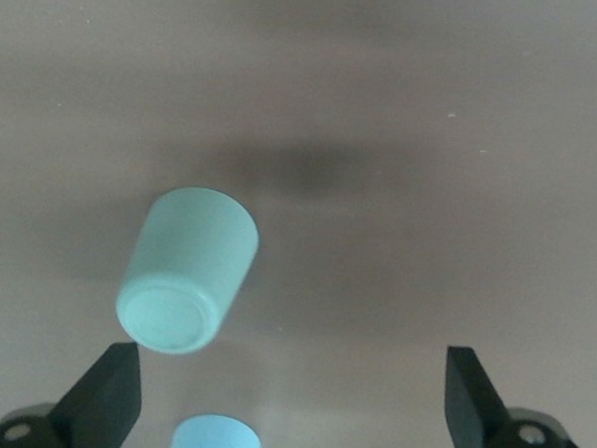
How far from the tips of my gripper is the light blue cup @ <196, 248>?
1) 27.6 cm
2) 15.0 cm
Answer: 2
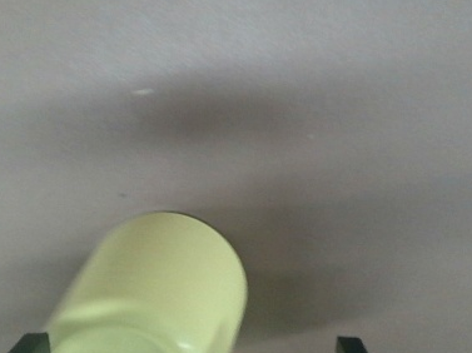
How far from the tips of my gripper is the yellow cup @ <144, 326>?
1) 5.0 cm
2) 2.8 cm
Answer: 2
